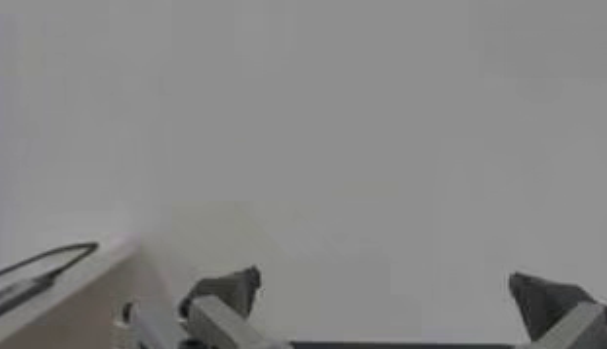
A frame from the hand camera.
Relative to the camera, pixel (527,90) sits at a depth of 60 cm.
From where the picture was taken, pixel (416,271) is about 65 cm away.
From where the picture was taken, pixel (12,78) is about 72 cm away.
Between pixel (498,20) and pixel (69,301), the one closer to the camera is pixel (498,20).
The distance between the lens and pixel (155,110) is 69 cm.
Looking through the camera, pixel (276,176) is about 67 cm away.
